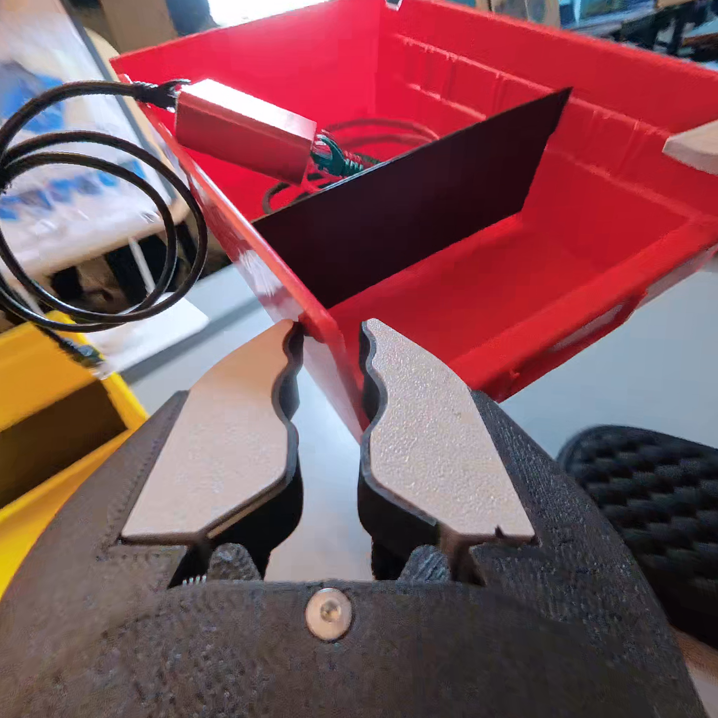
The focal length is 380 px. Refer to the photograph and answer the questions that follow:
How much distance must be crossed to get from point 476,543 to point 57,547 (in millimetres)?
67

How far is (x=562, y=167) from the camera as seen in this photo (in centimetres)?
23.6

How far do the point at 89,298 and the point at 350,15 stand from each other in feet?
8.36

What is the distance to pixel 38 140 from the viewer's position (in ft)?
0.59

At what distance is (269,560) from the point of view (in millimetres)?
277

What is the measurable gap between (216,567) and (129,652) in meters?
0.01

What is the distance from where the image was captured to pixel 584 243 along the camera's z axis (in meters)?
0.24

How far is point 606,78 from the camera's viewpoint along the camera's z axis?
0.20m

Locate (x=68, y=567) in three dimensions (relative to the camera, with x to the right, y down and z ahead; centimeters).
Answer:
(-4.5, 3.2, 5.6)

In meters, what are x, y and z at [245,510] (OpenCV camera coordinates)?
(-0.020, 0.026, 0.066)

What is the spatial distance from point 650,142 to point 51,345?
556 millimetres

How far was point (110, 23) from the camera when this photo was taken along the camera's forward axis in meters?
3.08

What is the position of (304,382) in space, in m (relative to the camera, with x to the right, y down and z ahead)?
(-0.064, 0.026, 0.423)

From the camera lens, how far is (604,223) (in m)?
0.23

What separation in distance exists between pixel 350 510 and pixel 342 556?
0.04 m

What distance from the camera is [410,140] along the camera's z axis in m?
0.31

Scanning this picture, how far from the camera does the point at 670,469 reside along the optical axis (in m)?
0.27
